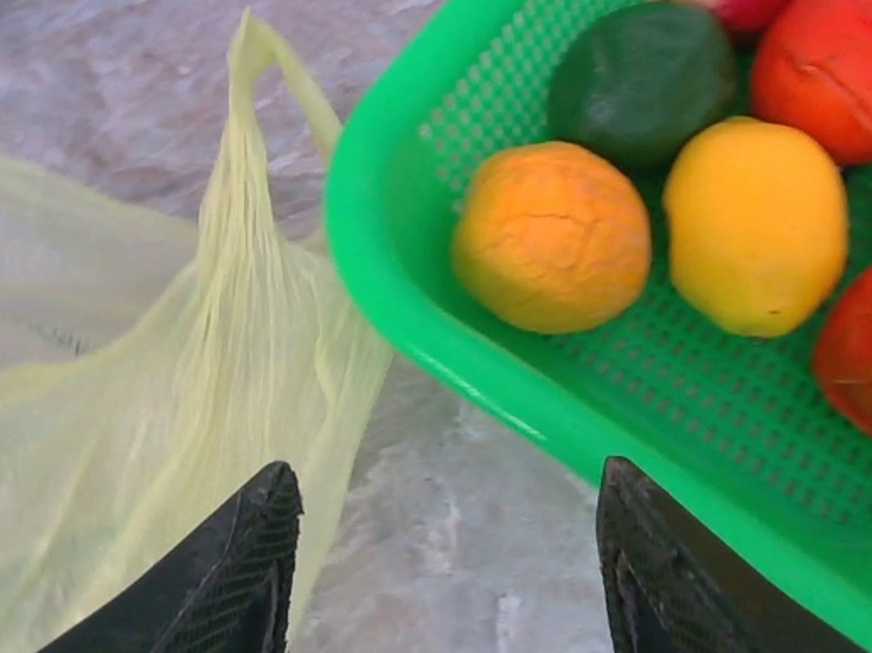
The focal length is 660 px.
Operator: If the image were rotated by four quarter turns, would the crinkled plastic bag at (116, 381) sit on the right or left?
Robot: left
Operator: For someone behind the camera facing the same way, is the dark green fruit at (648, 76) on their left-hand side?
Robot: no
Operator: If y increases upward from the bottom of the image, is the y of the dark green fruit at (648, 76) minus the y of the orange at (551, 244) positive or negative?
Robot: positive
Operator: Viewing this photo on a small screen that starts at the top and scrolls down, which of the dark green fruit at (648, 76) or the orange at (551, 244) comes into view last?
Robot: the orange
